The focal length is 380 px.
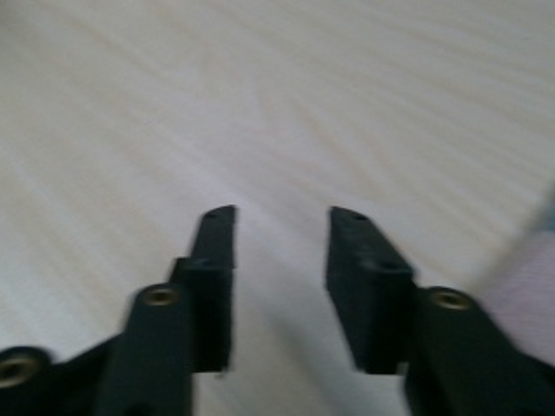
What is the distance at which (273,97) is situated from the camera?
0.617 ft

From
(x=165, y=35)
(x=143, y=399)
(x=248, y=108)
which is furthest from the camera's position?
(x=165, y=35)

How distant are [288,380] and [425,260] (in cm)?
7.0

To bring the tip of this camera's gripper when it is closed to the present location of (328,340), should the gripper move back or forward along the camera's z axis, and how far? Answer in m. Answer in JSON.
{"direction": "forward", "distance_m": 0.020}

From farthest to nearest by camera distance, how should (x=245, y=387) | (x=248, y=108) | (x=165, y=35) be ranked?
1. (x=165, y=35)
2. (x=248, y=108)
3. (x=245, y=387)

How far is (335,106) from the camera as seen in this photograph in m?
0.19

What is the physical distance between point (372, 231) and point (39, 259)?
4.93 inches

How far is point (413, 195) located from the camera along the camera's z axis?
166mm

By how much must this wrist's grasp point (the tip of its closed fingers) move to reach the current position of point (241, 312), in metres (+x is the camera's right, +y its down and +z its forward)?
(-0.012, 0.029, 0.022)

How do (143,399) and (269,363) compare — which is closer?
(143,399)

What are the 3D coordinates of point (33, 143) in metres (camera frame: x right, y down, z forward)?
(-0.114, -0.030, 0.165)

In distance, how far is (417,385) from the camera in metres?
0.07

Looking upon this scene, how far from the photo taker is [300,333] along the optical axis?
133 mm

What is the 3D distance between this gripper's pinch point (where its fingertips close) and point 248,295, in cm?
3.6

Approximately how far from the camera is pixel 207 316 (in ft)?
0.24

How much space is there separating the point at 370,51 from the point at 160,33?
0.12 meters

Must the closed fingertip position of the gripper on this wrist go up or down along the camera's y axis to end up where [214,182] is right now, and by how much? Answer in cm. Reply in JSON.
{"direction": "up", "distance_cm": 1.9}

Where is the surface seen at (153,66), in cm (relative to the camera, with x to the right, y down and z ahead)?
(-6.6, -7.5, 19.4)

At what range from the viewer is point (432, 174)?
0.17 metres

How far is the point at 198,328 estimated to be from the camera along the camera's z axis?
0.246ft

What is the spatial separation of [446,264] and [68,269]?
146 mm

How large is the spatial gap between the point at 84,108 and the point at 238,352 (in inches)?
5.41

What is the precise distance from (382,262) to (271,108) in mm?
125

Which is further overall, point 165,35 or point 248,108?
point 165,35

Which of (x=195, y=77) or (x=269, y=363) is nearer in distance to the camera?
(x=269, y=363)

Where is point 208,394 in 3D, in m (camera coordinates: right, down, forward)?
(-0.023, 0.061, 0.121)

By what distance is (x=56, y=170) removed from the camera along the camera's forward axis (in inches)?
6.25
